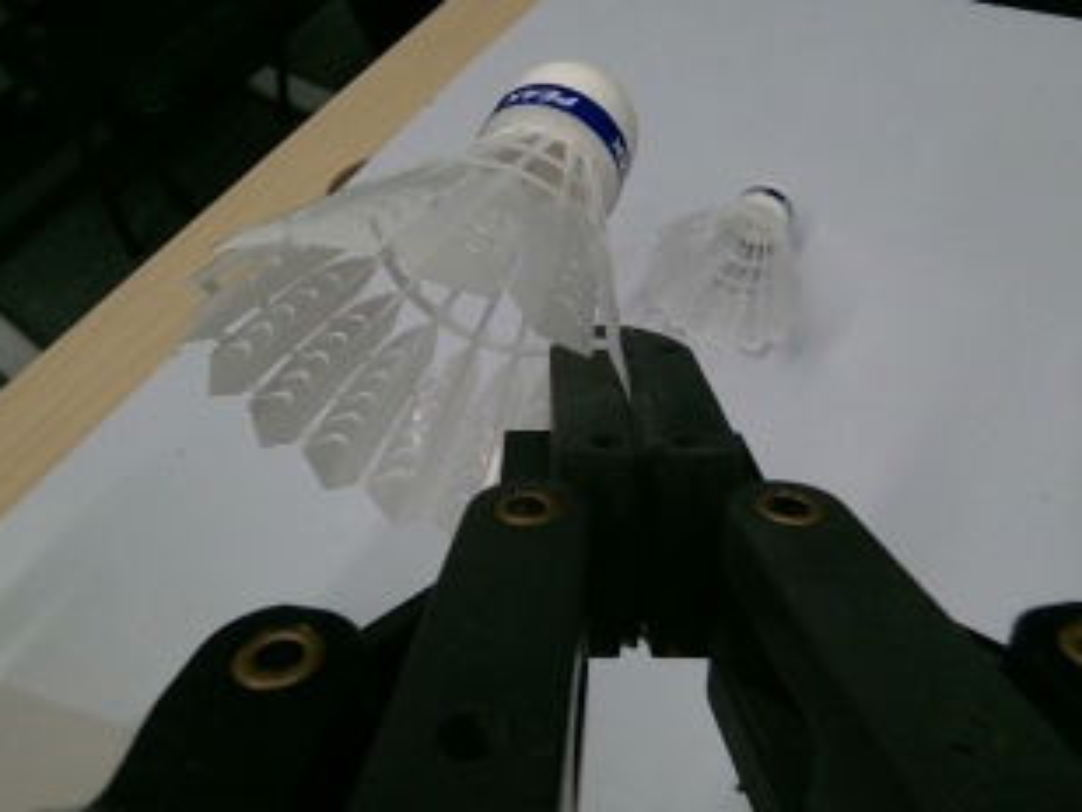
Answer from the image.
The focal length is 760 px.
Operator: the white shuttlecock @ (719, 278), width
Measure in millimeters. Roughly is fine.
Robot: 65 mm
